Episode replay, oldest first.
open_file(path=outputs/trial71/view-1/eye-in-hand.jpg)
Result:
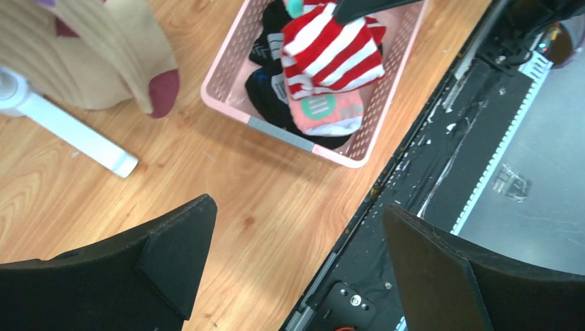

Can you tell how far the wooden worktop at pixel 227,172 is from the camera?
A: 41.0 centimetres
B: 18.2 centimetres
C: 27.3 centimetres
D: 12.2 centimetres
A

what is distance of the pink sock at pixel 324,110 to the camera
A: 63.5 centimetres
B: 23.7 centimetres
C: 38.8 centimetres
C

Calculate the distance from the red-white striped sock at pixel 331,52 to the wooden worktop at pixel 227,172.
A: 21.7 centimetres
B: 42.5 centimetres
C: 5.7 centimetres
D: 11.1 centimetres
A

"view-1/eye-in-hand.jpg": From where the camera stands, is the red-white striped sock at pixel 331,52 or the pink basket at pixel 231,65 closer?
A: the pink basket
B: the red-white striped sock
B

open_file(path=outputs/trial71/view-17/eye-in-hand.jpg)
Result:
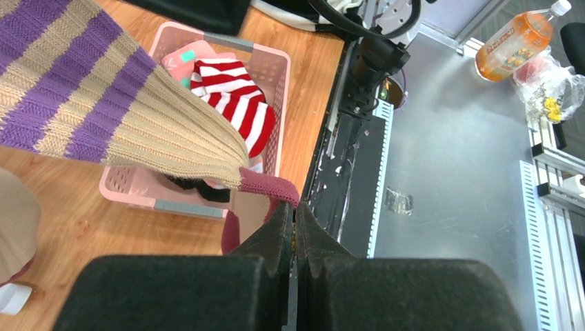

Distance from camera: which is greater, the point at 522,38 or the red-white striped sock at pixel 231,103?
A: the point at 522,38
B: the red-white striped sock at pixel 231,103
A

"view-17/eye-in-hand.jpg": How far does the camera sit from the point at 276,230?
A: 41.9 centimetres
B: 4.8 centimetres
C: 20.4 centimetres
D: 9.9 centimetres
D

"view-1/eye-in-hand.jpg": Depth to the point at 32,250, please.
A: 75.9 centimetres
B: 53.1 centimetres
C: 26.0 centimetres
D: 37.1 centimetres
D

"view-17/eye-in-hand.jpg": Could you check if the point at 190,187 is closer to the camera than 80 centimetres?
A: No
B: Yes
B

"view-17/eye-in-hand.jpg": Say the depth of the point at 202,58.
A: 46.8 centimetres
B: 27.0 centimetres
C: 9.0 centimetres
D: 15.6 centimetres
A

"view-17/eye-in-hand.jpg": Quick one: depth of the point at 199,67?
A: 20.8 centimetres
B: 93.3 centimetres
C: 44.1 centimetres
C

